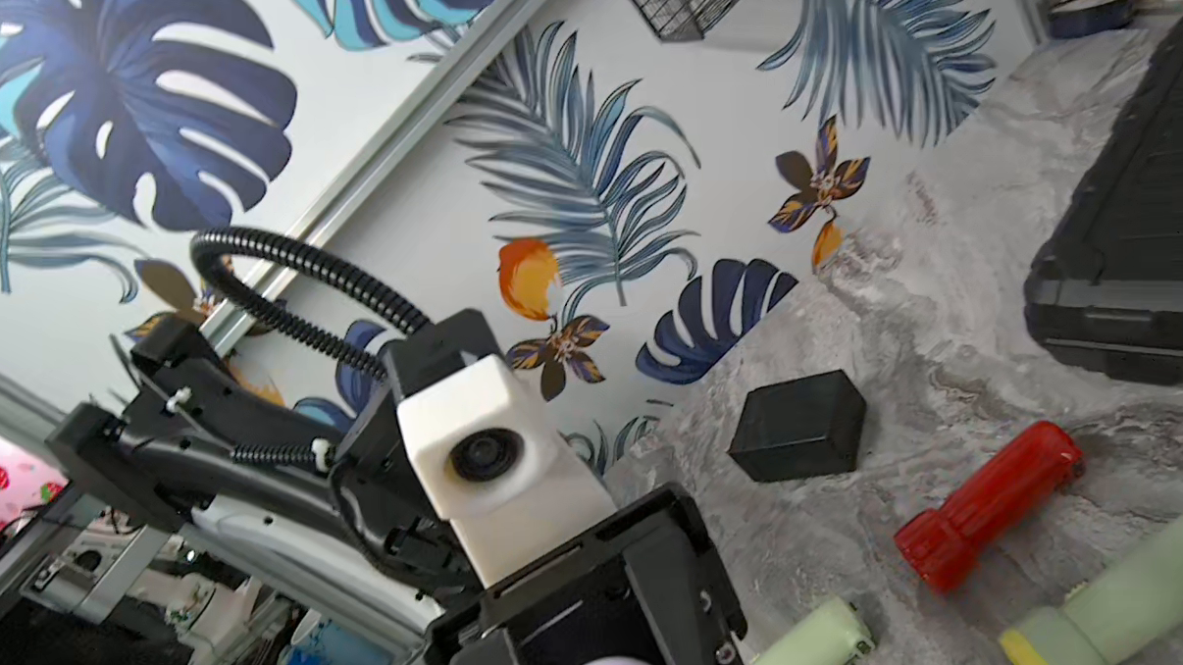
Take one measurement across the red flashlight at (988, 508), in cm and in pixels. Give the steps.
Real size ≈ 12.0 cm
Edges: (914, 568), (1073, 441)
Size in pixels = √((1073 - 914)² + (568 - 441)²) = 203 px
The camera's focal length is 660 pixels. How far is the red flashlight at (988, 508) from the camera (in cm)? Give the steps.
Distance = focal length × real size / size in pixels = 660 × 12.0 / 203 = 39.0 cm
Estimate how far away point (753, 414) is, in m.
0.601
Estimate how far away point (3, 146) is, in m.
0.550
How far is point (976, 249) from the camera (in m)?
0.605
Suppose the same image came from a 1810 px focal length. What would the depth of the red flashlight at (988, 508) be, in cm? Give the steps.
Distance = focal length × real size / size in pixels = 1810 × 12.0 / 203 = 107.0 cm
